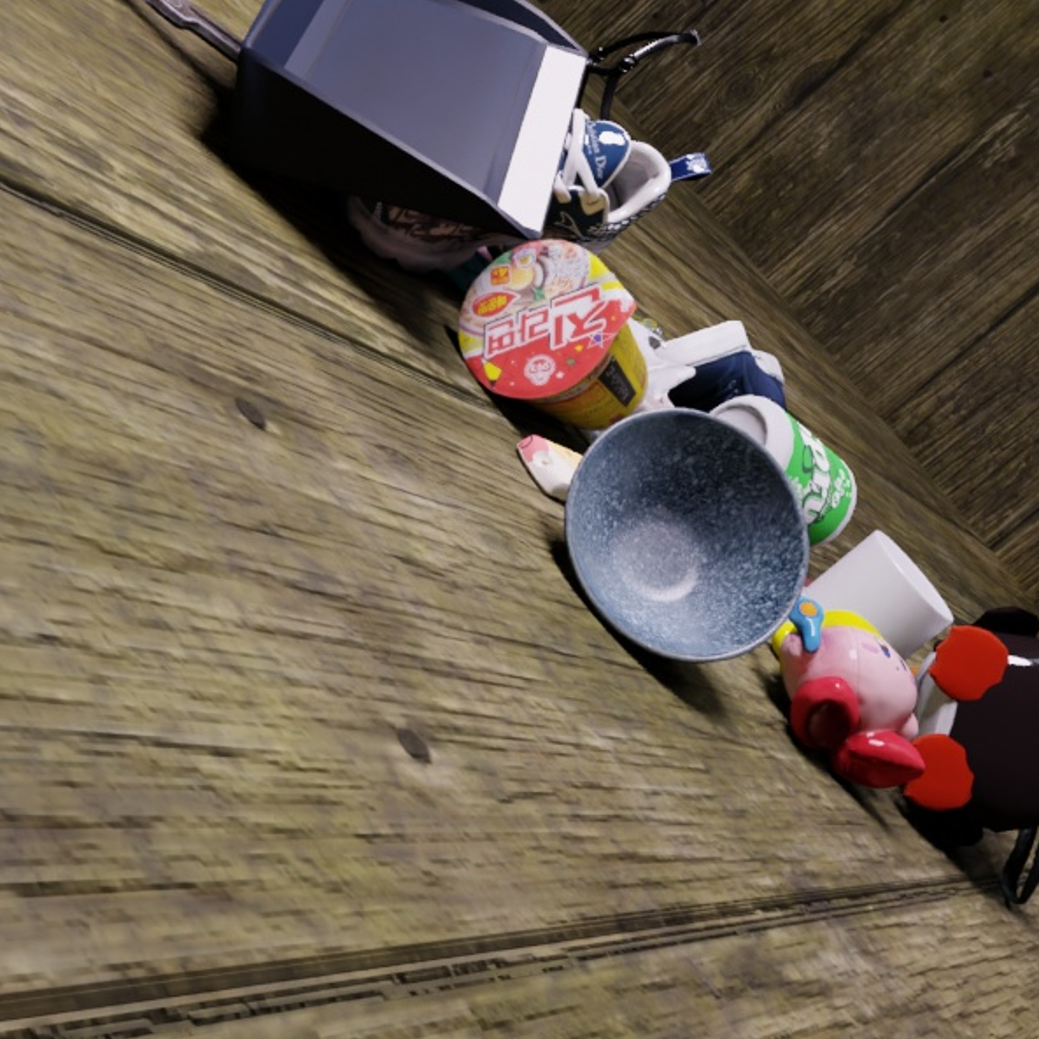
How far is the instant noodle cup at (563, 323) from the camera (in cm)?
98.6
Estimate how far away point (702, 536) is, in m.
0.827
